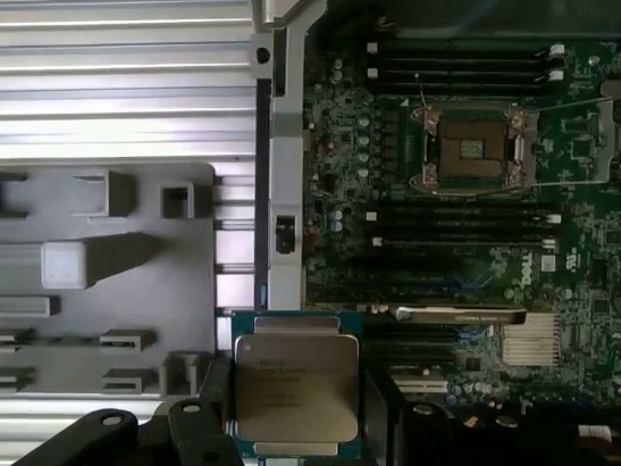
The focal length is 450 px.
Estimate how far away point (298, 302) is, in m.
0.230
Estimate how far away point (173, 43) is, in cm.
39.5
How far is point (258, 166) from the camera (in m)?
0.383
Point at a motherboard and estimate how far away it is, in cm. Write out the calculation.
Position in the image: (466, 161)
Opposite edges: (464, 405), (467, 40)
Apparent size = √((467 − 464)² + (405 − 40)²) = 365 px
Real size ≈ 31.0 cm
Depth = focal length × real size ÷ apparent size = 450 × 31.0 ÷ 365 = 38.2 cm
